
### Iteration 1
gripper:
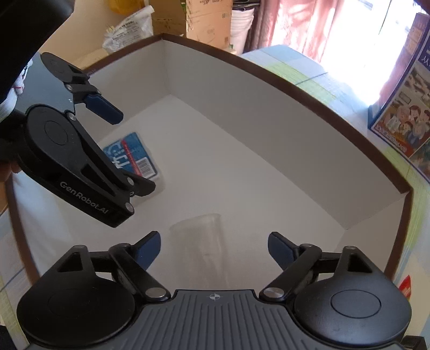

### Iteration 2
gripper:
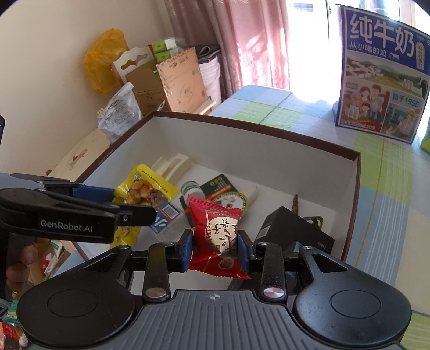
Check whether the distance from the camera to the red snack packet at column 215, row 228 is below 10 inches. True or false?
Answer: True
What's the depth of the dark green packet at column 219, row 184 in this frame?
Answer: 13.3 inches
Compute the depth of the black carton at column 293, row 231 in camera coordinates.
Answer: 7.5 inches
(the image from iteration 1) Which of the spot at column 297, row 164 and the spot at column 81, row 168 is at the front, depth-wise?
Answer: The spot at column 81, row 168
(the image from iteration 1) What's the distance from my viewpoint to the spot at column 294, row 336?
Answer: 1.5 inches
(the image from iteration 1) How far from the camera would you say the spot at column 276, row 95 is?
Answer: 6.9 inches
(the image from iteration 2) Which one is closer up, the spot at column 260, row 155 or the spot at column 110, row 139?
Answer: The spot at column 260, row 155
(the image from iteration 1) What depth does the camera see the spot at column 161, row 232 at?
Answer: 7.8 inches
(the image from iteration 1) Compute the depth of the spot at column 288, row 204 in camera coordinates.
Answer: 8.5 inches
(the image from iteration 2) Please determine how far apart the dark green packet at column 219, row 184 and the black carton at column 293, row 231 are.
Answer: 6.7 inches
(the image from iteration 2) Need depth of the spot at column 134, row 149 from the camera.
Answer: 13.1 inches
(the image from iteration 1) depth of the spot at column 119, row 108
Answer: 10.9 inches
